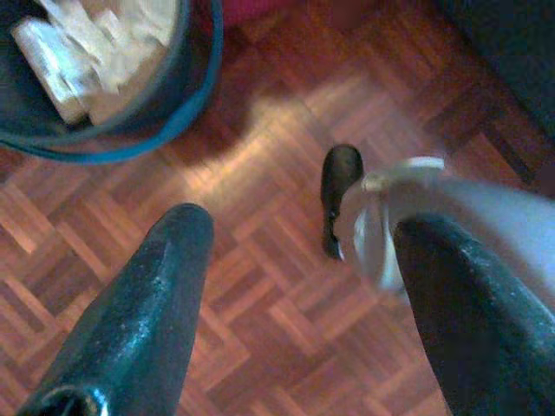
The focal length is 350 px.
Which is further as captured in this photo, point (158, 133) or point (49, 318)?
point (49, 318)

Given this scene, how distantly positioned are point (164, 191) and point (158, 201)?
0.021 metres

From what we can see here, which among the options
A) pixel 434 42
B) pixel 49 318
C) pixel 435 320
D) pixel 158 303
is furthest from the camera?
pixel 49 318

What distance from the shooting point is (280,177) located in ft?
2.059

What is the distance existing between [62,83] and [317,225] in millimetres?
437

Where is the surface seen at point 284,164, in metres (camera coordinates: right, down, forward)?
(0.010, -0.077, 0.625)

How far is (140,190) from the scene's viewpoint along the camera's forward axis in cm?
64.4

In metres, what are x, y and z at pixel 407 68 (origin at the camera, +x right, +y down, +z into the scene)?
(0.219, -0.239, 0.593)

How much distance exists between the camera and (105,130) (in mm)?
353

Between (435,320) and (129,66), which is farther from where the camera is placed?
(129,66)

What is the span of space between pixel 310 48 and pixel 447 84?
0.241m

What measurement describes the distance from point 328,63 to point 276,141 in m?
0.162

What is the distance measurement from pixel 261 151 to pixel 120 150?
247 millimetres

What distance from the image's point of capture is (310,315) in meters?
0.640

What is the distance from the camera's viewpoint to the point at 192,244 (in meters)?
0.080

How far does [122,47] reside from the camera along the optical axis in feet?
1.494

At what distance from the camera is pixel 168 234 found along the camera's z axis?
76mm

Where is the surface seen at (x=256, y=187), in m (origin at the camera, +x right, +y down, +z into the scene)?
(-0.042, -0.036, 0.634)

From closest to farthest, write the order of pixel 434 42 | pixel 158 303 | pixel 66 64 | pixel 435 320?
pixel 158 303 < pixel 435 320 < pixel 66 64 < pixel 434 42

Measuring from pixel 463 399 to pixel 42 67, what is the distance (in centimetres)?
54.5

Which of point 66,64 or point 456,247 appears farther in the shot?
point 66,64

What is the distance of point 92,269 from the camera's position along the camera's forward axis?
0.659 m

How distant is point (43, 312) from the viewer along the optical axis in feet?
2.210
